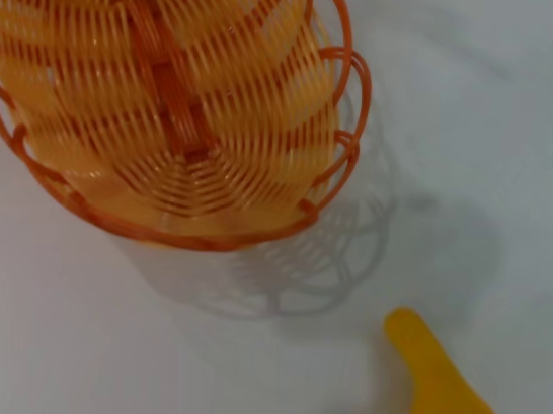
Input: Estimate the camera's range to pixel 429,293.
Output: The camera is 22.8 centimetres from pixel 429,293.
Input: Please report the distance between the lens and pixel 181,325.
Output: Maybe 21.3 centimetres.
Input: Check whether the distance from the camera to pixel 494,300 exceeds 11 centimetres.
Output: Yes
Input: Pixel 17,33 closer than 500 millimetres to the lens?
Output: Yes
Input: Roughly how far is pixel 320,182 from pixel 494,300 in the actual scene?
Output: Estimated: 8.4 centimetres.
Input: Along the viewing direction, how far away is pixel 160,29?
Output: Roughly 24.5 centimetres from the viewpoint.
